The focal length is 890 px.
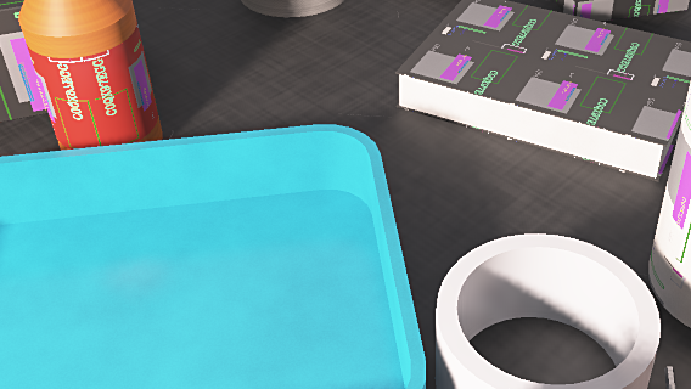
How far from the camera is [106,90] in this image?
499 millimetres

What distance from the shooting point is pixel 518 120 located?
527 millimetres

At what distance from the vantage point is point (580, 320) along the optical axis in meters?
0.419

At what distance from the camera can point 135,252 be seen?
0.477 meters

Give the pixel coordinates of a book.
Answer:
[554,83]

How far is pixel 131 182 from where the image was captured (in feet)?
1.607

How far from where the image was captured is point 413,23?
0.647 meters

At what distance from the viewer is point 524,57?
21.92 inches

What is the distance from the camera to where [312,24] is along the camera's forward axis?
0.653 m
